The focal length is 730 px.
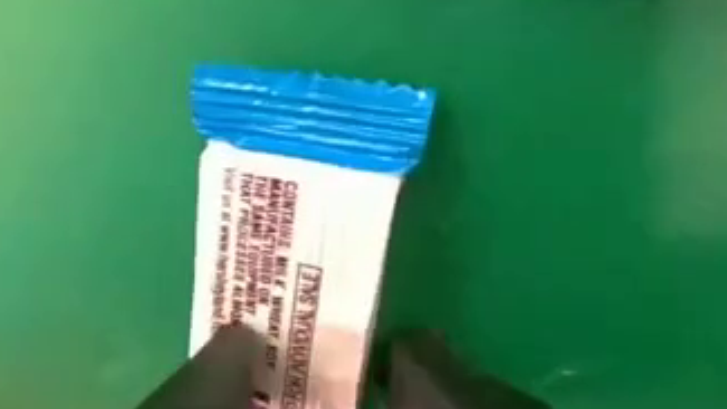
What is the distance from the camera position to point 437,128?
0.318 feet

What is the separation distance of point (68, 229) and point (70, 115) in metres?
0.019

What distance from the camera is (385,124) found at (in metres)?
0.091

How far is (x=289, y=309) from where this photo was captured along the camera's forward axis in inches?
3.82

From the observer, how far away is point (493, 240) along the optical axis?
3.87 inches

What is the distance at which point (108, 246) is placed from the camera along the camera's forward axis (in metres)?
0.115

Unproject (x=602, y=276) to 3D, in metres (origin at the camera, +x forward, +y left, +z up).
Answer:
(0.096, -0.030, -0.009)

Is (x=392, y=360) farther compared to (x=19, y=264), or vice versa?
(x=19, y=264)

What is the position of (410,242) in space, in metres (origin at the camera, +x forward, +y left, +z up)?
(0.101, -0.006, -0.005)

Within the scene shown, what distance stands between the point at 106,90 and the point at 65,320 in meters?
0.042

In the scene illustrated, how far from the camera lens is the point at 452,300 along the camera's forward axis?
0.101 metres

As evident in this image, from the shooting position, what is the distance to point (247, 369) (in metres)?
0.083

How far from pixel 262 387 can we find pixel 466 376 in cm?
3.1

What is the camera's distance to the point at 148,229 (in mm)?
112

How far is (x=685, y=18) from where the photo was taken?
0.288 feet

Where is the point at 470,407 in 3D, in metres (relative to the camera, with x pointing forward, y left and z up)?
(0.076, -0.011, -0.021)

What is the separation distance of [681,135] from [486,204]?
0.077 ft

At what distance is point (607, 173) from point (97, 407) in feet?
0.300

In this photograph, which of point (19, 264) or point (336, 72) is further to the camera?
point (19, 264)
